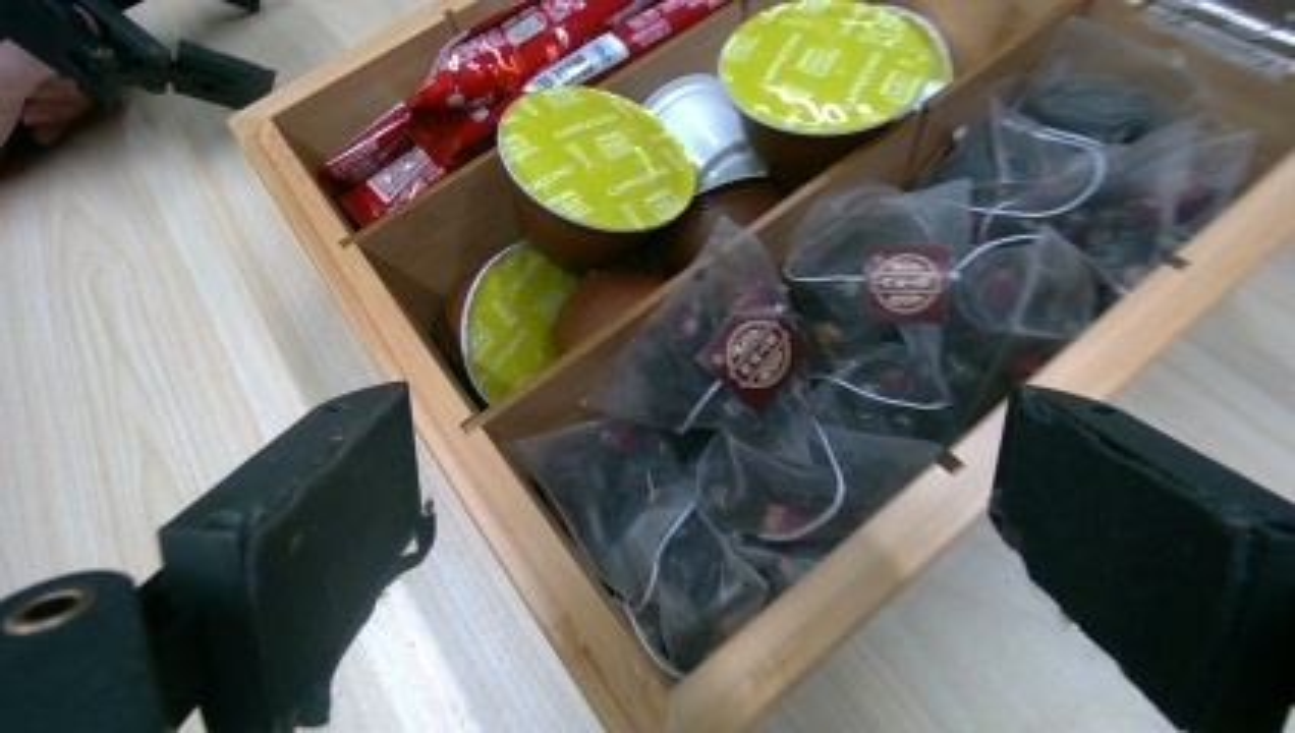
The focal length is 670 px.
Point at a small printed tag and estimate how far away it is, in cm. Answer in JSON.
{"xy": [905, 267], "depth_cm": 16.6}
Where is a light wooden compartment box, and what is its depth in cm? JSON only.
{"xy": [752, 673], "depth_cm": 11.4}
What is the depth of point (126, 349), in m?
0.266
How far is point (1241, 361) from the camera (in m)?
0.203
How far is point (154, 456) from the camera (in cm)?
24.0
